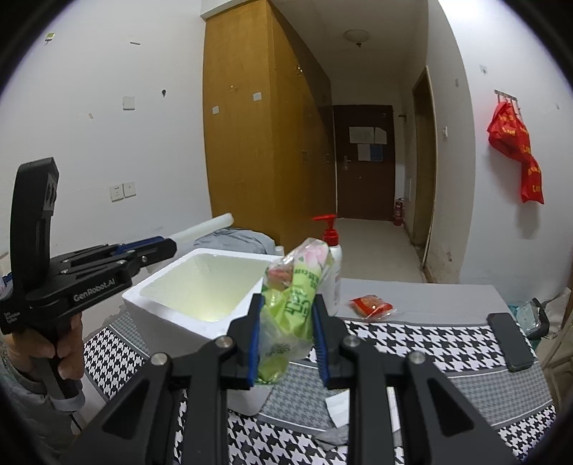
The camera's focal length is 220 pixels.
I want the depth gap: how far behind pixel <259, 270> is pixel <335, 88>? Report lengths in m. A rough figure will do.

2.8

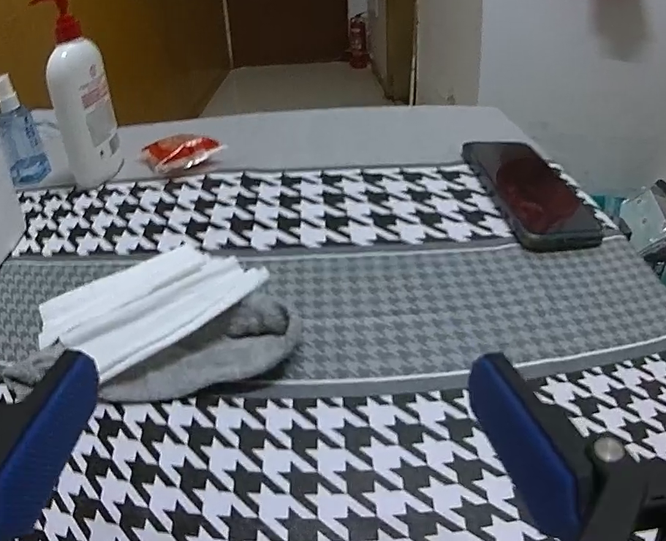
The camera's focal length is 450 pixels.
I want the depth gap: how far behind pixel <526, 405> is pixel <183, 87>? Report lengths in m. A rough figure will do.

2.2

